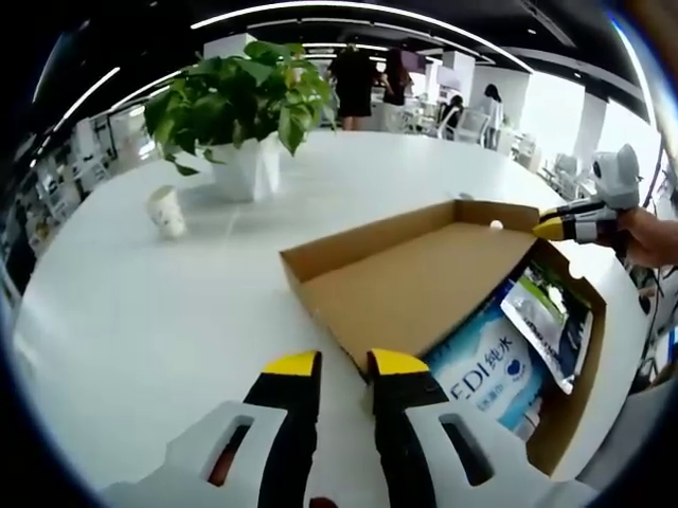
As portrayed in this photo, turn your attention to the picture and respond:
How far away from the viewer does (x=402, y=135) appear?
86.6 centimetres

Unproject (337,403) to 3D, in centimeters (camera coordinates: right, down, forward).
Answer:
(-0.8, 13.4, 16.8)

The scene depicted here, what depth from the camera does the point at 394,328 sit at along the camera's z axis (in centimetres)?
14.6

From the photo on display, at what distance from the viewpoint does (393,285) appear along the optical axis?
20.1 cm

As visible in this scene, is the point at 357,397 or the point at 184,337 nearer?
the point at 357,397

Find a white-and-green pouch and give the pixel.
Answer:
[546,318]

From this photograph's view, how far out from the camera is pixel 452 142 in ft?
2.968

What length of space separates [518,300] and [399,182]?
388mm

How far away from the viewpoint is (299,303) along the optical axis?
247 mm

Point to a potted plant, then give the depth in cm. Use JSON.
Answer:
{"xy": [248, 106], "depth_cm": 25.6}

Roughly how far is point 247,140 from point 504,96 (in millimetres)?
5916

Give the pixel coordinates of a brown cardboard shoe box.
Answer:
[577, 414]

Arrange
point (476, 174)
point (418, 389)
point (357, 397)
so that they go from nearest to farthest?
point (418, 389) < point (357, 397) < point (476, 174)

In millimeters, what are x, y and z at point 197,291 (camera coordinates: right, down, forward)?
(-196, 50, 246)

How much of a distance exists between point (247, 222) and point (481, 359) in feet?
1.238

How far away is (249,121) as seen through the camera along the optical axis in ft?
0.908

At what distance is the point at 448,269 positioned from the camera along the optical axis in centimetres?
20.4

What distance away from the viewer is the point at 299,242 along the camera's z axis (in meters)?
0.323

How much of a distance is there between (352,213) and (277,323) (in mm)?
230

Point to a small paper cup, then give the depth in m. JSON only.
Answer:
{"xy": [166, 210], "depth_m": 0.283}

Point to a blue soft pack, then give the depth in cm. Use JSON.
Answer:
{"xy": [482, 370], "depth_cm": 14.1}

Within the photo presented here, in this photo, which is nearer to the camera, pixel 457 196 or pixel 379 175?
pixel 457 196
